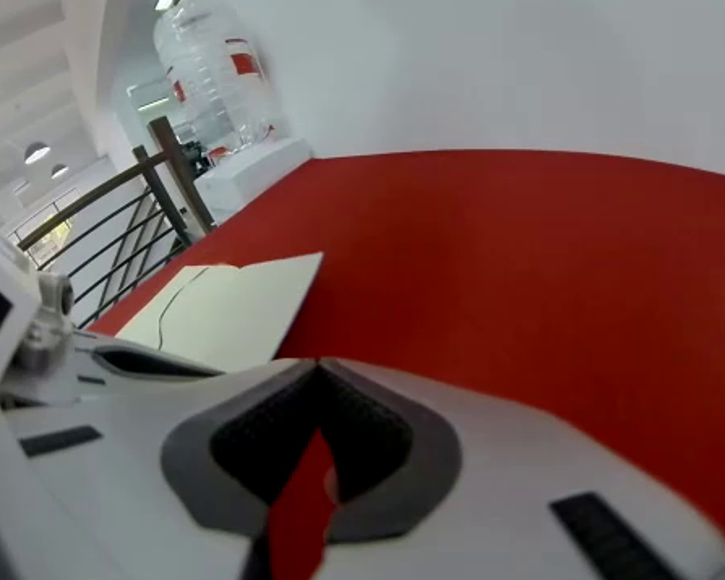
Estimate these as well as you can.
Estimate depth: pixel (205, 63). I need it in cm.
35.1cm.
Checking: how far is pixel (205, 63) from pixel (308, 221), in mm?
511mm.
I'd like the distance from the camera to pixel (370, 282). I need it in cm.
25.8cm.
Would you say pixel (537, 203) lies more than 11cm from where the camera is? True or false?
True.
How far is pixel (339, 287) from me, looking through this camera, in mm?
262mm.
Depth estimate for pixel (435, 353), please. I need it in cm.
19.1cm.
